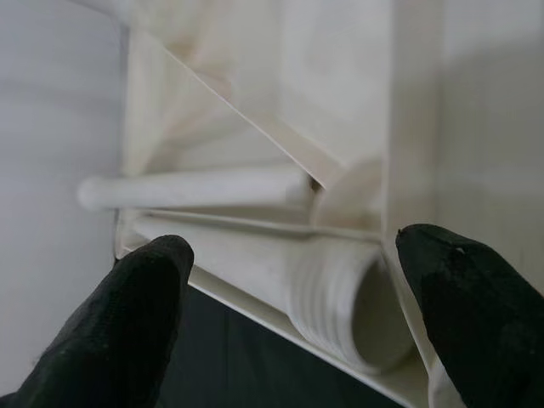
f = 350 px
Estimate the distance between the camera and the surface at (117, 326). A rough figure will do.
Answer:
About 61 mm
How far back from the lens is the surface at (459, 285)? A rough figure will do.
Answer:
About 72 mm
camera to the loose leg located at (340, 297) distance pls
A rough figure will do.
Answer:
About 115 mm
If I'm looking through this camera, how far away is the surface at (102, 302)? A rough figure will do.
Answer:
About 63 mm
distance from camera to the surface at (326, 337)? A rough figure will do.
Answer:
About 119 mm
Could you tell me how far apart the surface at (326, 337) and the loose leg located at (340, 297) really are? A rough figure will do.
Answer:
About 16 mm
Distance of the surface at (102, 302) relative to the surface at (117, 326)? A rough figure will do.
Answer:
About 6 mm
